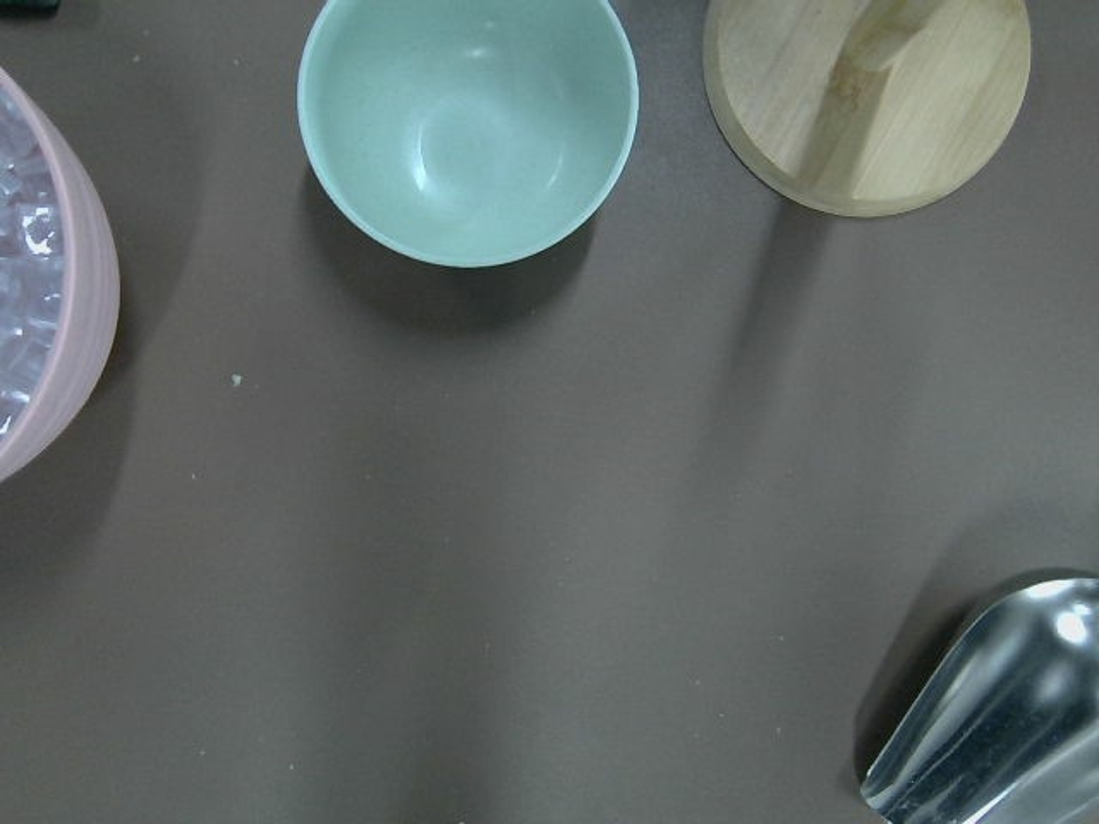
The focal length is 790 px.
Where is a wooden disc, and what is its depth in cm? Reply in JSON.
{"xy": [864, 107], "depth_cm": 35.9}
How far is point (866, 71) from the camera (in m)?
0.358
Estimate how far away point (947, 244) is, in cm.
37.0
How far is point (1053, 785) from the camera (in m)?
0.344
